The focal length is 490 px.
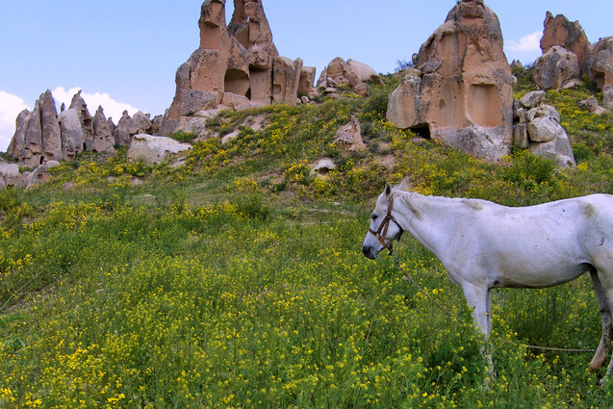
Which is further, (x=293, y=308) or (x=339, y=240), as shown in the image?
(x=339, y=240)

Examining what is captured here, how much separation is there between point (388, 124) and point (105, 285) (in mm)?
15083

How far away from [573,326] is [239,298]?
390 centimetres

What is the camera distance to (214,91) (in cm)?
3080

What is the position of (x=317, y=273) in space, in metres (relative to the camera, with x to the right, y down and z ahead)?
(0.16, 1.08, 7.52)

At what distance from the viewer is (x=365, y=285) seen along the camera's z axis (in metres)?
6.92

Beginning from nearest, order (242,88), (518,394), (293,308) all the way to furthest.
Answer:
(518,394)
(293,308)
(242,88)

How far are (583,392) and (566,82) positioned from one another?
4345 cm

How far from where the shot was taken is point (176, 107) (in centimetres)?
3003

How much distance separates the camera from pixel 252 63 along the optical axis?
3437 cm

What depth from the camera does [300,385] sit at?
321cm

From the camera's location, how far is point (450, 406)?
10.4 feet

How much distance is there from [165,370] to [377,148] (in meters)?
15.5

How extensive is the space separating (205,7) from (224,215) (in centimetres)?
2257

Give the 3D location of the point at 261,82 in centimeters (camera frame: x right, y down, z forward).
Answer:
(-324, -870, 3517)

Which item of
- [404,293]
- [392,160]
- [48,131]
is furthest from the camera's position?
[48,131]

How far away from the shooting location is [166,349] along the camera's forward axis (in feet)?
15.0

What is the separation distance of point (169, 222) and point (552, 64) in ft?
133

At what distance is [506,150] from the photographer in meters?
19.1

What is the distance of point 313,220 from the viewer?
43.7 feet

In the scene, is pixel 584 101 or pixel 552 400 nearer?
pixel 552 400

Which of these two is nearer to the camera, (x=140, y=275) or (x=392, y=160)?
(x=140, y=275)

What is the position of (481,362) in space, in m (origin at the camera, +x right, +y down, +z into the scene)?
(1.46, 1.31, 4.00)
